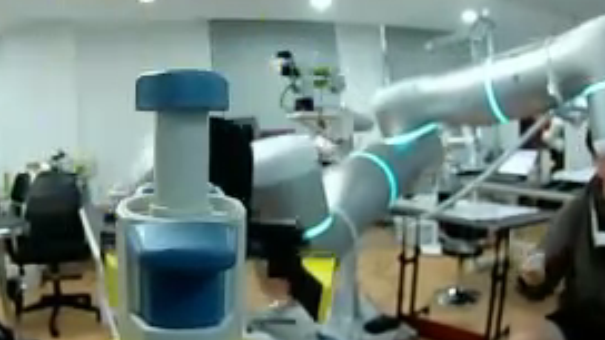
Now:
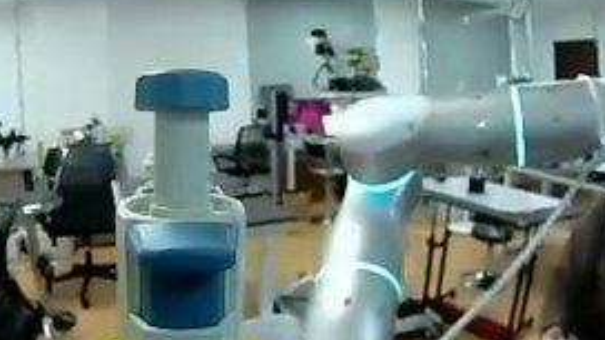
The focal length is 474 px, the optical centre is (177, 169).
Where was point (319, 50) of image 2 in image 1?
[284, 71]
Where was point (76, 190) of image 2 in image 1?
[43, 218]
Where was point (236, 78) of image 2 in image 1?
hidden
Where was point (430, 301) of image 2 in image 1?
[404, 317]
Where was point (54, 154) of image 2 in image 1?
[22, 179]
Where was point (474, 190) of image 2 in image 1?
[443, 203]
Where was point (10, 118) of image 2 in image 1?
out of view
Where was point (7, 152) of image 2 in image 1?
out of view
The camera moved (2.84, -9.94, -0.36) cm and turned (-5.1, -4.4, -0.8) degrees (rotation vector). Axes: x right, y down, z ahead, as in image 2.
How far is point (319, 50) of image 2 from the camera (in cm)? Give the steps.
Match in image 1: (284, 71)
Lens distortion: too large to triangulate
Estimated depth ≈ 224.2 cm
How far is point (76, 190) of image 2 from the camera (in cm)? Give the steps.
Match in image 1: (43, 218)
Lens distortion: small
Without the rotation = (43, 218) rotated by (5.1, 4.4, 0.8) degrees = (82, 174)
Parallax in y = 174 - 190 = -16 px
Pixels from centre = 174 - 169 = 5 px
Depth = (focal length × move down - pixels from centre × move ahead) / parallax = (474 × (-9.94) - 5 × (-0.36)) / (-16) = (-4711.56 - (-1.8)) / (-16) = -4709.76 / (-16) = 294.4 cm
